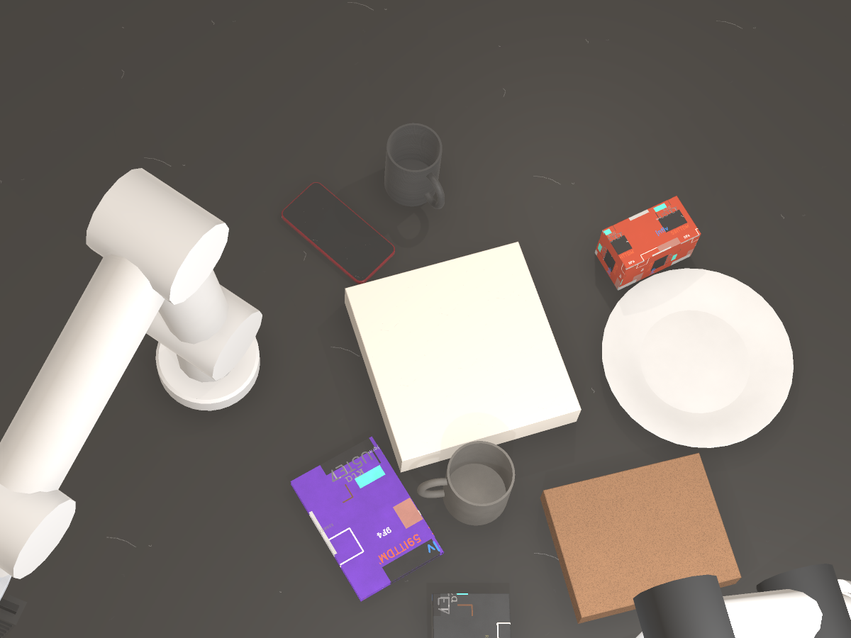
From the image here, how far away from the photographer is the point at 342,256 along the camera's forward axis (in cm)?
234.3

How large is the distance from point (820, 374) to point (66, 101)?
44.60 inches

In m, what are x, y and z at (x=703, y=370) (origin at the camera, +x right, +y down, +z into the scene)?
(0.381, 0.070, 2.312)

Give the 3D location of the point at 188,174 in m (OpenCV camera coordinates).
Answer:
(-0.335, -0.204, 2.389)

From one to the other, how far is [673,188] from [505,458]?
0.51 meters

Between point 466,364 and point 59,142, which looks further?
point 59,142

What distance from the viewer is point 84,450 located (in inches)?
87.50

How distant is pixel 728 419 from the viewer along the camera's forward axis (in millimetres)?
2280

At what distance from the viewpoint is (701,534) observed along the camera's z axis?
86.11 inches

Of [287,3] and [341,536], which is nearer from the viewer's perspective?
[341,536]

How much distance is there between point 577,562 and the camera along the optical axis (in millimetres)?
2163

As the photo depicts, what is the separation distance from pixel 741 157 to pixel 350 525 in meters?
0.79

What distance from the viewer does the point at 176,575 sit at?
2165 millimetres

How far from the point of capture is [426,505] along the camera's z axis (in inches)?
87.37

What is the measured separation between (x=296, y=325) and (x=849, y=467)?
0.77 meters

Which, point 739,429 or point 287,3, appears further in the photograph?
point 287,3

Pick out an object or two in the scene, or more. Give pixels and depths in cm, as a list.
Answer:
- mug [474, 483]: 223.1 cm
- box [460, 355]: 225.2 cm

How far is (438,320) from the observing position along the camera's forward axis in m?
2.27
